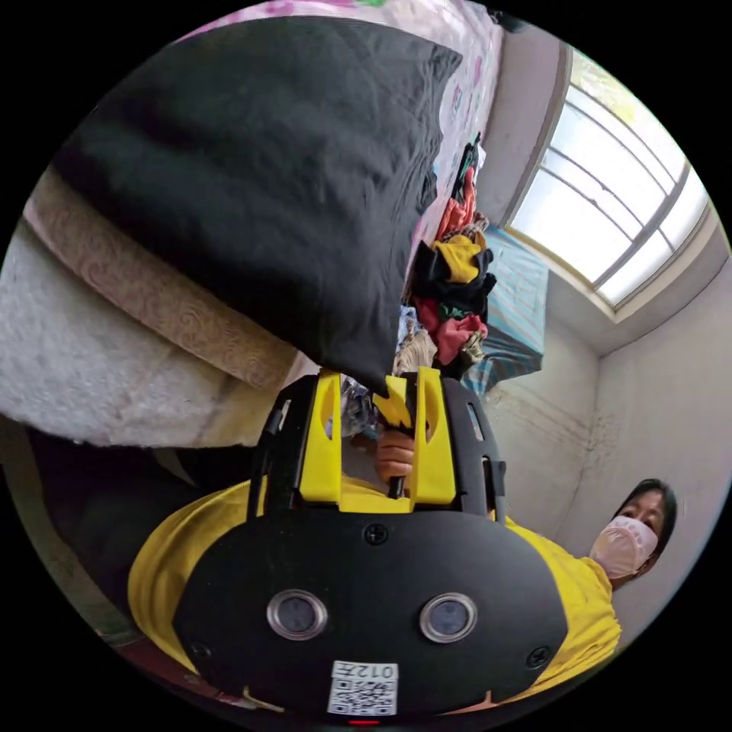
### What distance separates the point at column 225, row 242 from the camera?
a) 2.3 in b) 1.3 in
a

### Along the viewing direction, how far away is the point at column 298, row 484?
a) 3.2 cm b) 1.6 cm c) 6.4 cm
c

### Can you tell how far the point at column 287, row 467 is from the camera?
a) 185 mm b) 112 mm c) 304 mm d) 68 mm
d

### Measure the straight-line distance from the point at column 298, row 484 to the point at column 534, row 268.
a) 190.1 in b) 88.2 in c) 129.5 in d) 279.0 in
b

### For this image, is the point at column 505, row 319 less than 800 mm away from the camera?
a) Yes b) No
b

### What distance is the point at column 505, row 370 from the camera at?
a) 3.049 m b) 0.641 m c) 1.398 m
c

